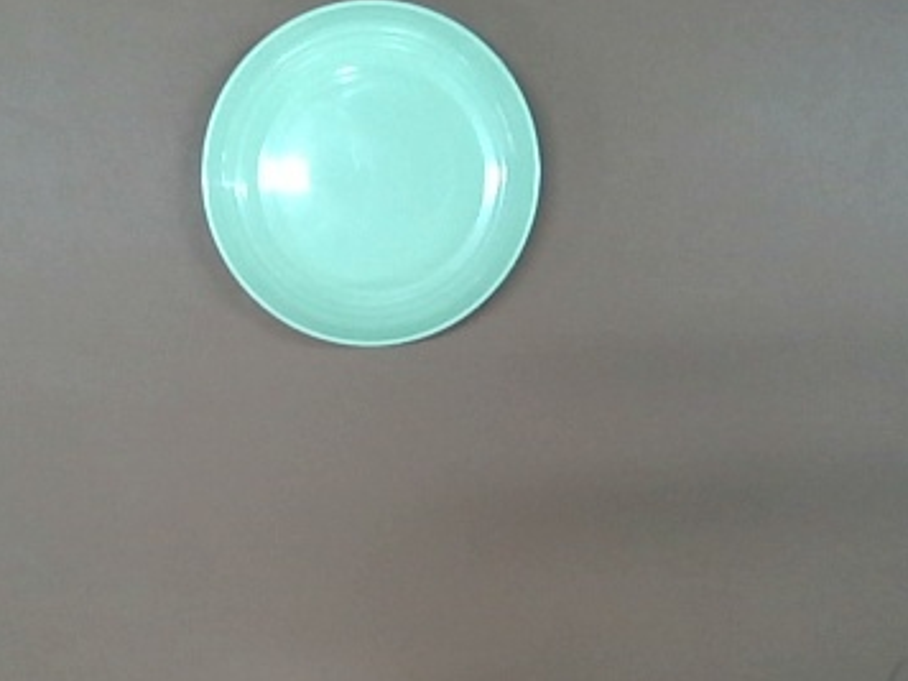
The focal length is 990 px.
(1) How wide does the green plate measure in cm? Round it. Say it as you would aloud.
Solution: Twenty centimetres.
